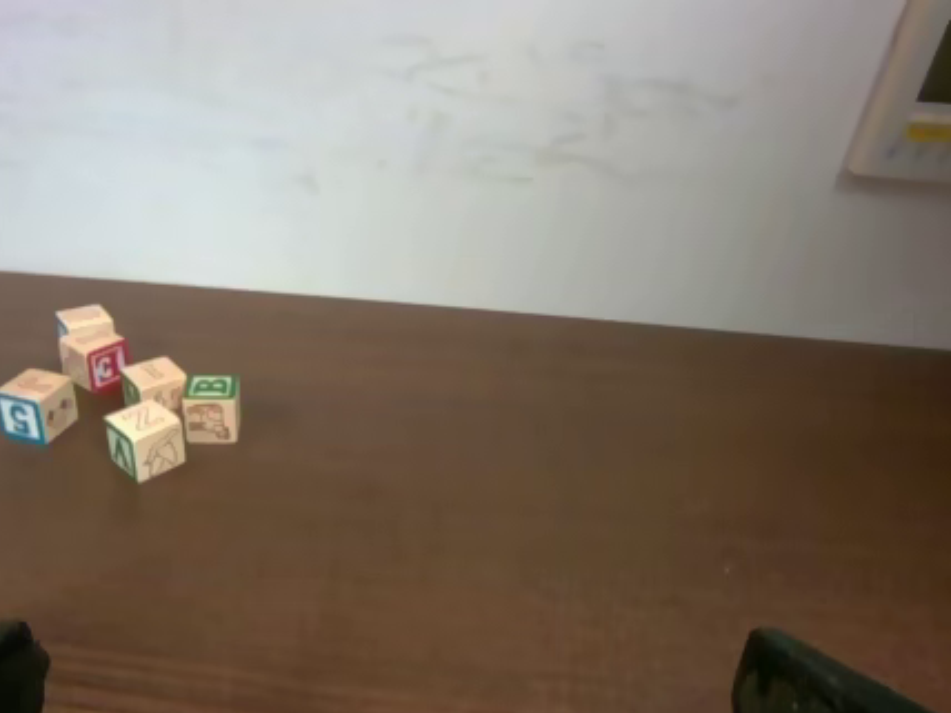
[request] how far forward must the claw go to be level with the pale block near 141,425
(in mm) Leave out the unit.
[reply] 271
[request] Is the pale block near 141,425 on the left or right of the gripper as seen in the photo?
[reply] left
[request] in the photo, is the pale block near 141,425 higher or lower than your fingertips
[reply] higher
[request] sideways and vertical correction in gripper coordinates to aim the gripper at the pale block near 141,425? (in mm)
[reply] left: 132, down: 102
